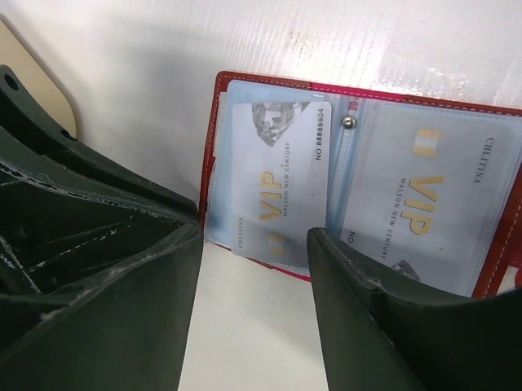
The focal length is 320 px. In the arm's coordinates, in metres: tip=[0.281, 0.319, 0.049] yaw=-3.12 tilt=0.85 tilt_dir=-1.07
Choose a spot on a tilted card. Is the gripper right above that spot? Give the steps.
Tilted card: at (277, 180)
Going straight down, the gripper lands at: (278, 224)
Gap right in the image ≈ 0.000 m
Gap up in the image ≈ 0.024 m
Image right, in the arm's axes = (cos(yaw), sin(yaw)) = (cos(-3.12), sin(-3.12)) = (-1.000, -0.022)
Image up, in the arm's axes = (-sin(yaw), cos(yaw)) = (0.022, -1.000)
Move = gap right × image right + gap up × image up = 0.000 × (-1.000, -0.022) + 0.024 × (0.022, -1.000) = (0.001, -0.024) m
Target = tip + move = (0.281, 0.319) + (0.001, -0.024) = (0.282, 0.295) m
Length of the move = √(0.001² + (-0.024)²) = 0.024 m
Lined up (within 0.02 m)? 0.024 ≥ 0.02, so no
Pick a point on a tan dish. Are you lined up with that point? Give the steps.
Tan dish: at (37, 77)
Going straight down, the gripper lands at: (278, 224)
Gap right in the image ≈ -0.198 m
Gap up in the image ≈ 0.096 m
Image right, in the arm's axes = (cos(yaw), sin(yaw)) = (cos(-3.12), sin(-3.12)) = (-1.000, -0.022)
Image up, in the arm's axes = (-sin(yaw), cos(yaw)) = (0.022, -1.000)
Move = gap right × image right + gap up × image up = -0.198 × (-1.000, -0.022) + 0.096 × (0.022, -1.000) = (0.200, -0.092) m
Target = tip + move = (0.281, 0.319) + (0.200, -0.092) = (0.481, 0.227) m
Length of the move = √(0.200² + (-0.092)²) = 0.220 m
Lined up (within 0.02 m)? 0.220 ≥ 0.02, so no
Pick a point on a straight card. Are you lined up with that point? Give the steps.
Straight card: at (428, 196)
Going straight down, the gripper lands at: (278, 224)
Gap right in the image ≈ 0.071 m
Gap up in the image ≈ 0.019 m
Image right, in the arm's axes = (cos(yaw), sin(yaw)) = (cos(-3.12), sin(-3.12)) = (-1.000, -0.022)
Image up, in the arm's axes = (-sin(yaw), cos(yaw)) = (0.022, -1.000)
Move = gap right × image right + gap up × image up = 0.071 × (-1.000, -0.022) + 0.019 × (0.022, -1.000) = (-0.071, -0.021) m
Target = tip + move = (0.281, 0.319) + (-0.071, -0.021) = (0.210, 0.298) m
Length of the move = √((-0.071)² + (-0.021)²) = 0.074 m
Lined up (within 0.02 m)? 0.074 ≥ 0.02, so no
